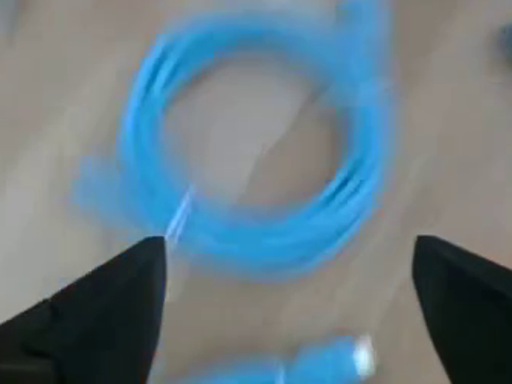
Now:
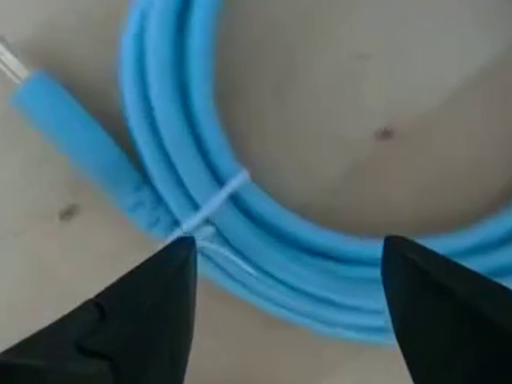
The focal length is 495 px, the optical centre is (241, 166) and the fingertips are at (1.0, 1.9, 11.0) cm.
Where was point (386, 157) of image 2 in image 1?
[265, 168]
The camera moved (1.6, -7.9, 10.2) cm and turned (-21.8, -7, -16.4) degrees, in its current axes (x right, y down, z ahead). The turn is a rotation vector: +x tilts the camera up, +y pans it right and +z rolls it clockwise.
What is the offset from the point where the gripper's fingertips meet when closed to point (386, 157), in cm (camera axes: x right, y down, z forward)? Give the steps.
Same point in image 1: (265, 168)
Lens distortion: small
With the camera's turn undone = (265, 168) rotated by (21.8, 7, 16.4) degrees = (357, -12)
Disparity in y = -12 - 157 = -169 px
Pixels from centre = -12 - 166 = -178 px
Depth = (focal length × move down - pixels from centre × move ahead) / disparity = (495 × (-7.9) - (-178) × 10.2) / (-169) = (-3910.5 - (-1815.6)) / (-169) = -2094.9 / (-169) = 12.4 cm
Right of the camera = (x - centre x) × depth / focal length = (386 - 241) × 12.4 / 495 = 3.6 cm
Down from the camera = (y - centre y) × depth / focal length = (157 - 166) × 12.4 / 495 = -0.2 cm
Offset = (right, down, depth) - fingertips = (3.6, -0.2, 12.4) - (1.0, 1.9, 11.0) = (2.6, -2.1, 1.4) cm
Is that point where the fingertips would close? no
